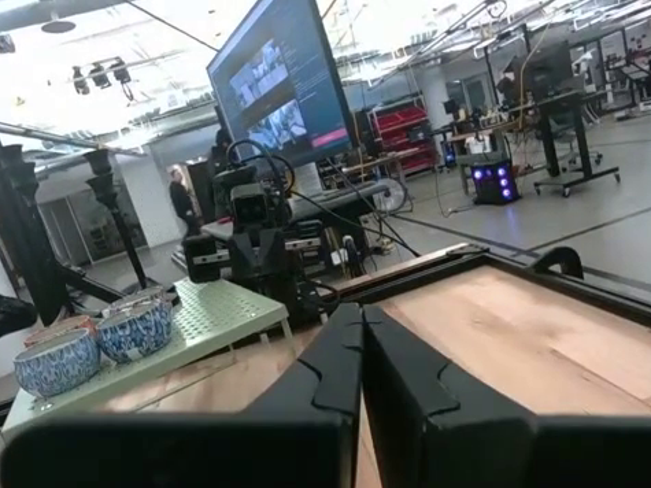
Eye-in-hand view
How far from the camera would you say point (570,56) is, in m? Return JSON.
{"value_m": 4.53}
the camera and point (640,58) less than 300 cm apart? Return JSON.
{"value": false}
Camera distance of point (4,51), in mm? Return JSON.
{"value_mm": 3999}
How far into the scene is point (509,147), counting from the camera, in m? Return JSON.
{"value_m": 5.23}
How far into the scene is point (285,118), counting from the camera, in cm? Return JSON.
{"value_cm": 120}
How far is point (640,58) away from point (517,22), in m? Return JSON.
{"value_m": 1.57}
